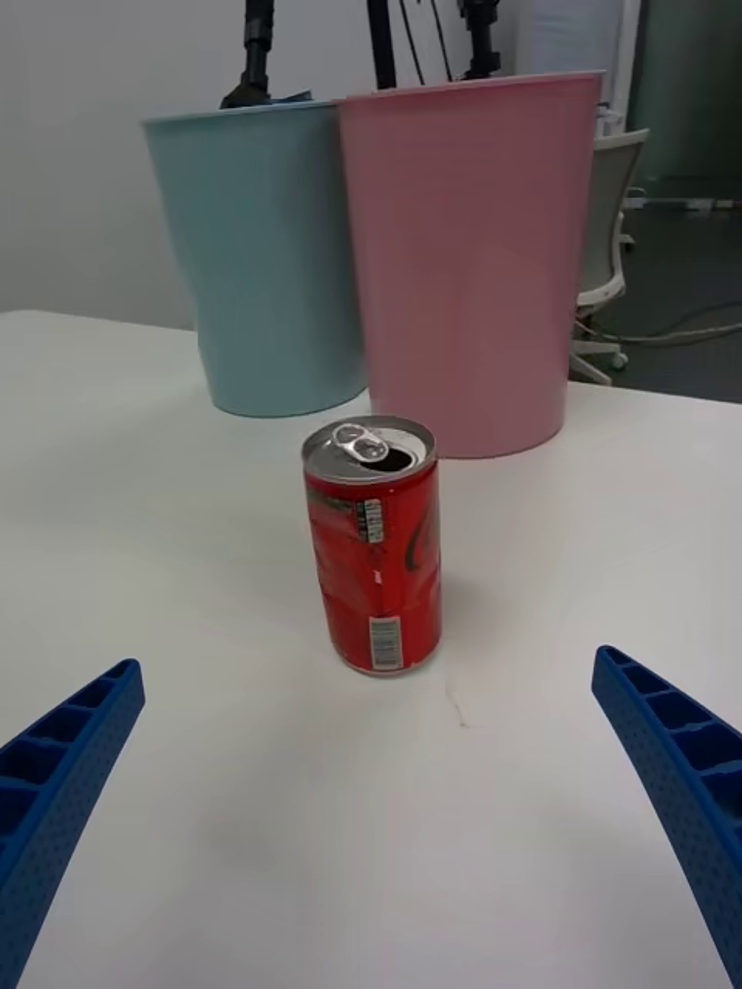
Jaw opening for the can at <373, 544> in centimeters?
5.2

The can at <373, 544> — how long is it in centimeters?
11.2

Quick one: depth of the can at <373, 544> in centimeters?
22.7

